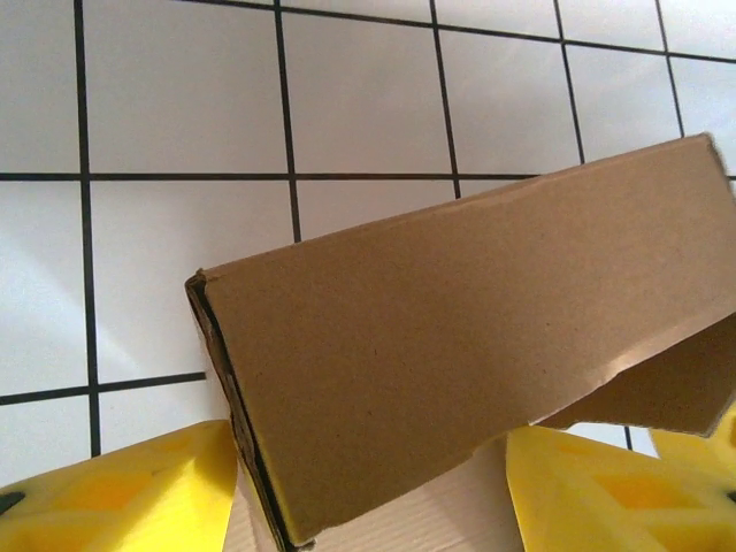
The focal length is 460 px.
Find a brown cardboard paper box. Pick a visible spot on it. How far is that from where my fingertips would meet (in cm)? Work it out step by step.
Where the fingertips would meet: pixel (372, 444), depth ≈ 9.4 cm
Brown cardboard paper box: pixel (380, 347), depth ≈ 8.3 cm
Forward = object depth − fingertip depth = 8.3 − 9.4 = -1.1 cm
Right of the fingertips ≈ 0.1 cm
Down from the fingertips ≈ -2.1 cm
Straight-line distance = √(forward² + right² + down²) = √((-1.1)² + 0.1² + (-2.1)²) = 2.4 cm
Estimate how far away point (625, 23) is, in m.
0.340
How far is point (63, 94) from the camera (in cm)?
21.8
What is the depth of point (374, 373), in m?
0.082
